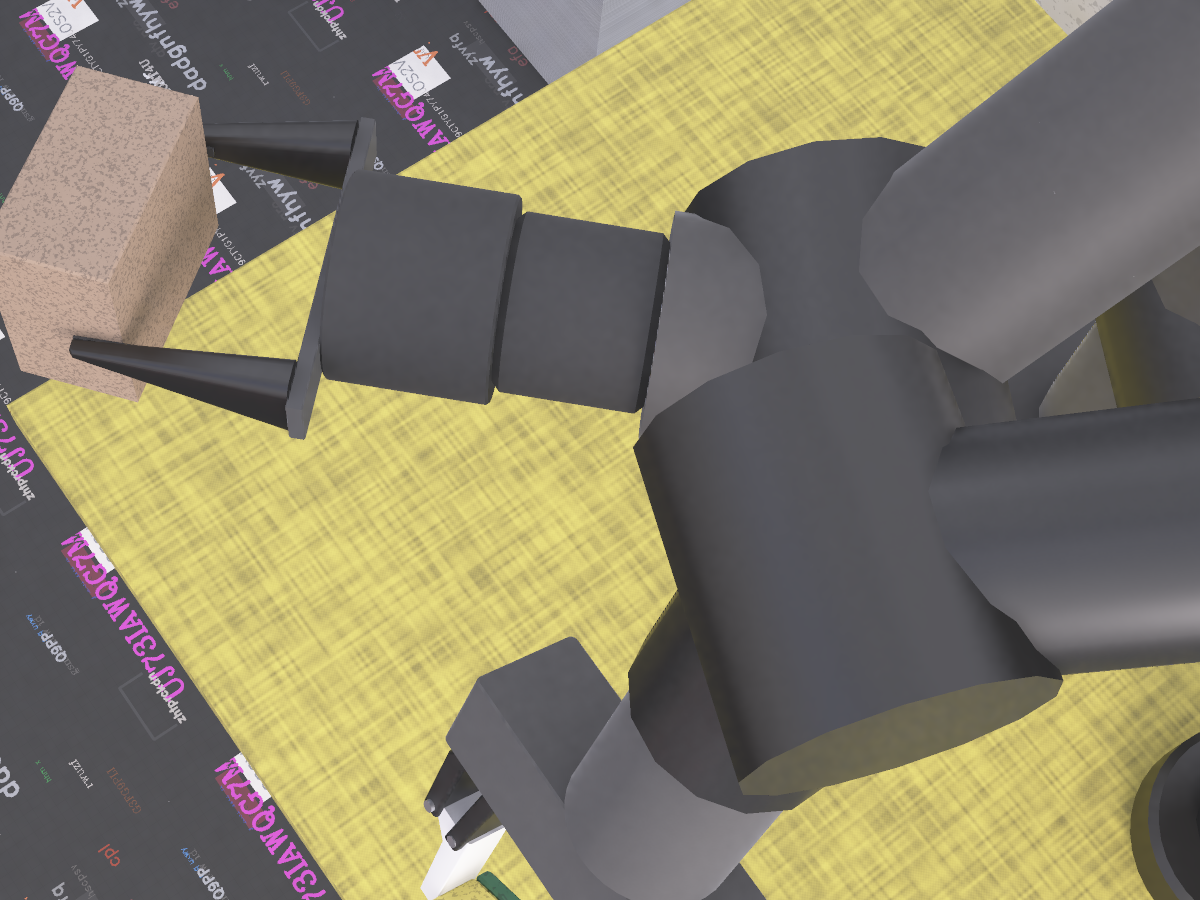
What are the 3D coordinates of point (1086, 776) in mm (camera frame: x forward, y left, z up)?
(984, -250, -168)

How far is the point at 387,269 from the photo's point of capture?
2.165 ft

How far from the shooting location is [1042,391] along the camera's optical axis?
40.44 inches

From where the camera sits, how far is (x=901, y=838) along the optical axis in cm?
96.4

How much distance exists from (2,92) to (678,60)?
4.094ft

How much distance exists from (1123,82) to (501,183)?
0.537 metres

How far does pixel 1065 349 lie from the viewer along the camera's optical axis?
1.038 m

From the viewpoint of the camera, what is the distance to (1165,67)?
597 millimetres

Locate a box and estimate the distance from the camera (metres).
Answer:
(105, 226), 0.653 metres

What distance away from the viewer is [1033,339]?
648 mm

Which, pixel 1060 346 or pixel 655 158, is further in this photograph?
pixel 655 158

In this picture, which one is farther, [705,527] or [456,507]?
[456,507]

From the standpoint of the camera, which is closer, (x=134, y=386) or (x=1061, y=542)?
(x=1061, y=542)

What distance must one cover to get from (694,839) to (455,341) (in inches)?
8.26

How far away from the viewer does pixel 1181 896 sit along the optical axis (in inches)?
36.65

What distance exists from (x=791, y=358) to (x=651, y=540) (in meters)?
0.557

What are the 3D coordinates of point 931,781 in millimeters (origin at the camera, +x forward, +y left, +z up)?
(977, -169, -169)

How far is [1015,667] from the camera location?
1.455ft
